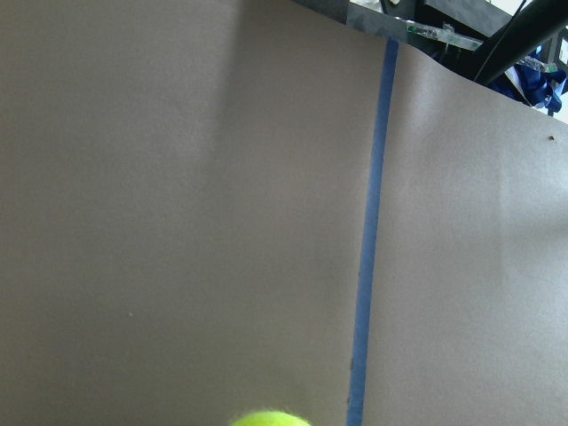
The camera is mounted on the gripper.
- camera depth of the surface at [197, 387]: 21.3 centimeters
- closest between the surface at [15, 154] and the surface at [433, 79]: The surface at [15, 154]
- more distant of the surface at [91, 173] / the surface at [353, 307]: The surface at [353, 307]
